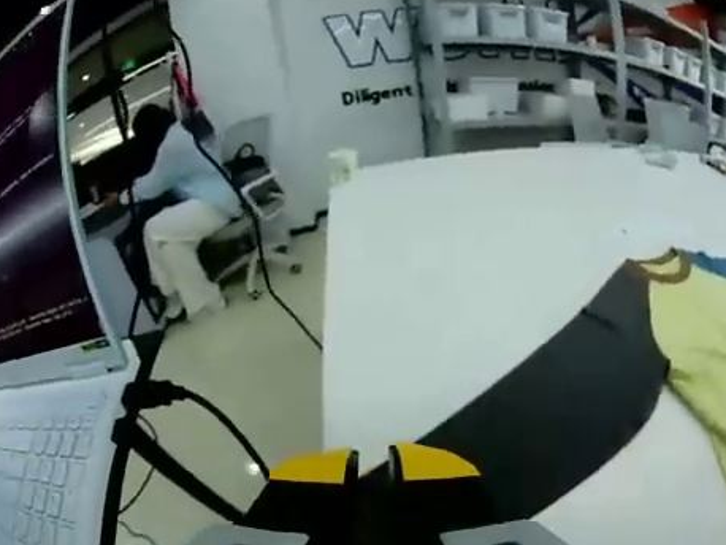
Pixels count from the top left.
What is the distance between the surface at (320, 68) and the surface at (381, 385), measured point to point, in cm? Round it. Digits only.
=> 247
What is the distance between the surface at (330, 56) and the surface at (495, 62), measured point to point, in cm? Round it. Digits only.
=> 128
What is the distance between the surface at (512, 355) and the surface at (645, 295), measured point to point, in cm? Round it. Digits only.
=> 21
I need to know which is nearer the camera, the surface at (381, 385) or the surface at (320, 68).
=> surface at (381, 385)
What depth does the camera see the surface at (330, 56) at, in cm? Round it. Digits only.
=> 209
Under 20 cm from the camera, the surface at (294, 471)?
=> yes
